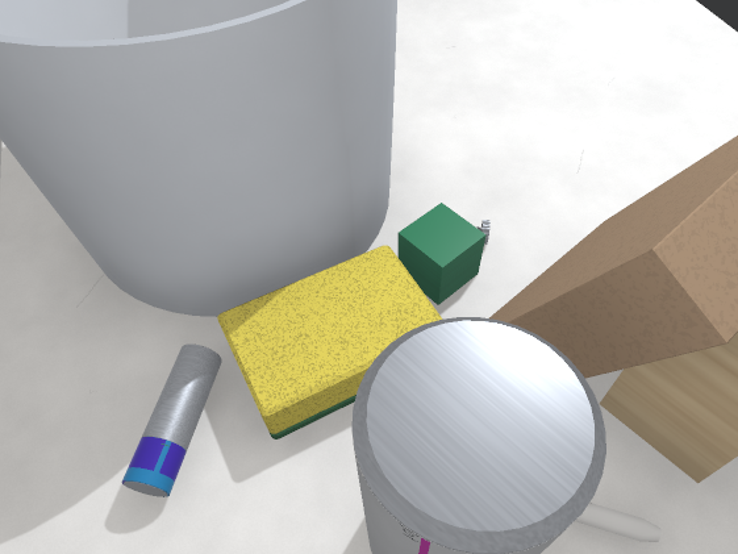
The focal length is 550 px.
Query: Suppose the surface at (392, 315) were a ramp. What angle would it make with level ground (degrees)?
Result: 0
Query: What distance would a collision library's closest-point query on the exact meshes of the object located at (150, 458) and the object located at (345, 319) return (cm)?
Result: 0.6
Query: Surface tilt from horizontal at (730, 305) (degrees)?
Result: 25
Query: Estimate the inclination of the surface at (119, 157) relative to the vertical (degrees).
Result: 2
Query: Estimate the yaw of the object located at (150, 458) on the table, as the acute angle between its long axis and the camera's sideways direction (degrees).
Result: 79
